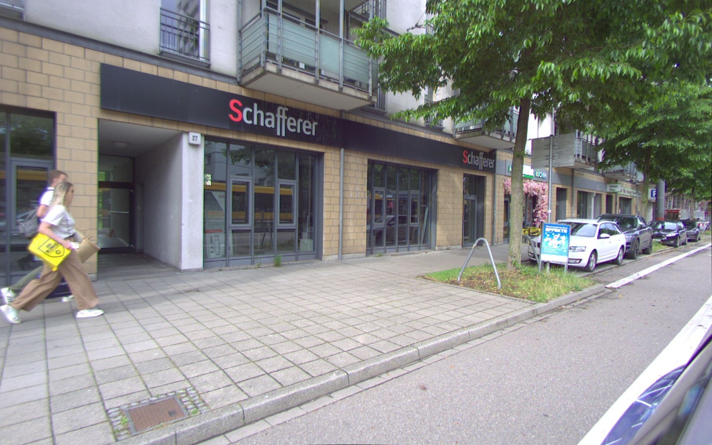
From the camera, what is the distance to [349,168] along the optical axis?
35.7ft

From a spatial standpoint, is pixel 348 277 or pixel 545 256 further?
pixel 545 256

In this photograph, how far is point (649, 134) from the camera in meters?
18.9

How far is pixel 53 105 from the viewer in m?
6.45

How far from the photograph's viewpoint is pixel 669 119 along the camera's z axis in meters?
17.3

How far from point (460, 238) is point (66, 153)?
41.3ft

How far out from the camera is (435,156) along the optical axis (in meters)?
13.3

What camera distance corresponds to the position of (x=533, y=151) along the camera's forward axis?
940 centimetres

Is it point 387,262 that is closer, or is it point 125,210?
point 387,262

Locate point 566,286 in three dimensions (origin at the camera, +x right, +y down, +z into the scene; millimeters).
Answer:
(4391, 1334, 7501)

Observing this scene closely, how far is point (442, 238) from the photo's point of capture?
1398 centimetres

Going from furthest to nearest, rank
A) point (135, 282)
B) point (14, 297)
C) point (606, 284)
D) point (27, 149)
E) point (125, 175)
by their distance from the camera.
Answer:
point (125, 175) → point (27, 149) → point (606, 284) → point (135, 282) → point (14, 297)

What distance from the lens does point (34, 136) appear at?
28.8ft

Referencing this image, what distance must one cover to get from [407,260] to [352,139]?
3.77 meters

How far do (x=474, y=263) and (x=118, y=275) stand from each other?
28.0 feet

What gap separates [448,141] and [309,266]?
788cm

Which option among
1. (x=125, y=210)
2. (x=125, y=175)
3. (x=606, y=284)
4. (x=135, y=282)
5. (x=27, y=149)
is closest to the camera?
(x=135, y=282)

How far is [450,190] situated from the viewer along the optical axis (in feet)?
46.7

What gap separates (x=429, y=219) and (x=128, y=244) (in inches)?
410

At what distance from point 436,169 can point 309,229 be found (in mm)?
5832

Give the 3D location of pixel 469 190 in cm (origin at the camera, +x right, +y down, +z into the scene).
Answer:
(507, -114, 1581)

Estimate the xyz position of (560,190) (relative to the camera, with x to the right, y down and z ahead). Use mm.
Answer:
(12795, -1646, 22467)

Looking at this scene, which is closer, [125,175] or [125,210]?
[125,210]
